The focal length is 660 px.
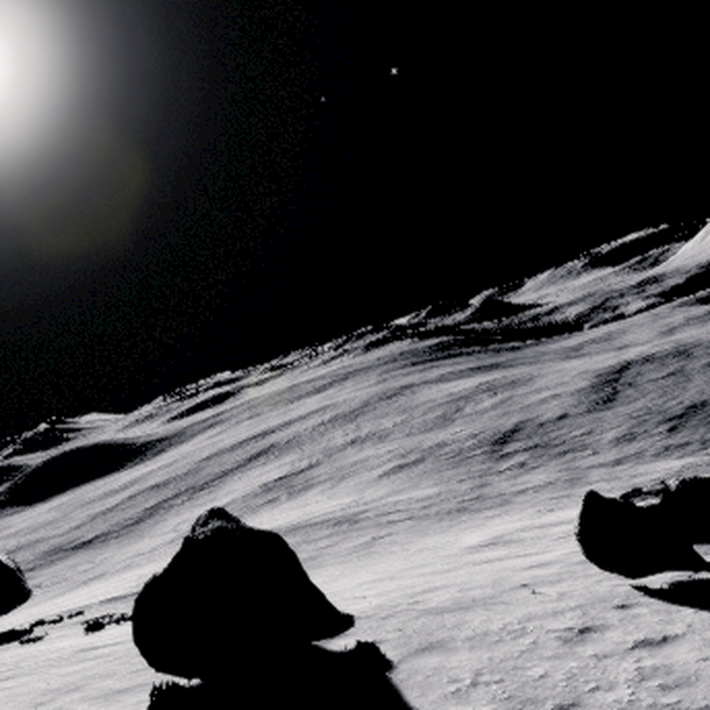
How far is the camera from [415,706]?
6847mm

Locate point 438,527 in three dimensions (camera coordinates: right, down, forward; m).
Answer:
(3.29, 6.98, 25.20)

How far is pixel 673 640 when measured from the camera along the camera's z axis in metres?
7.44

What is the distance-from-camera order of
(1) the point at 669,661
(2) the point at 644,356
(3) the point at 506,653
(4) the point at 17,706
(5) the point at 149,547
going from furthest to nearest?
1. (2) the point at 644,356
2. (5) the point at 149,547
3. (4) the point at 17,706
4. (3) the point at 506,653
5. (1) the point at 669,661

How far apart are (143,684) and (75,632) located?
10.5 m

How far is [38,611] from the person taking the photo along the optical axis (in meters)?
29.2

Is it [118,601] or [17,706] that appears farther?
[118,601]

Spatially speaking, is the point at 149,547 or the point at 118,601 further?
the point at 149,547

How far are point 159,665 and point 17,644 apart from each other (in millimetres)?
12245

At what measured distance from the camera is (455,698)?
6.88 metres

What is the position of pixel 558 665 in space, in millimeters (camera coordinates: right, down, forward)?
(2416, 3717, 7290)

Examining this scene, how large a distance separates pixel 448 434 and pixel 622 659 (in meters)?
46.0

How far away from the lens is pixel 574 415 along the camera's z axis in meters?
46.1

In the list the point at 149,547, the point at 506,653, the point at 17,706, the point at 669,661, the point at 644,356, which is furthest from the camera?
the point at 644,356

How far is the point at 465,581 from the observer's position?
14226 mm

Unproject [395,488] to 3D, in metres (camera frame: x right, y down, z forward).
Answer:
(2.41, 8.30, 38.74)

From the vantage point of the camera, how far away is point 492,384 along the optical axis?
234ft

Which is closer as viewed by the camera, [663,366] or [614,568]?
[614,568]

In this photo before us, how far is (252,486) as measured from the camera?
62.8 m

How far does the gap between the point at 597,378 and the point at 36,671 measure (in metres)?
51.6

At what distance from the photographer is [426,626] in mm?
10116

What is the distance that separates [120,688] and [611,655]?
7.42 metres

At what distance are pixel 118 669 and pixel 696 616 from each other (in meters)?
9.47
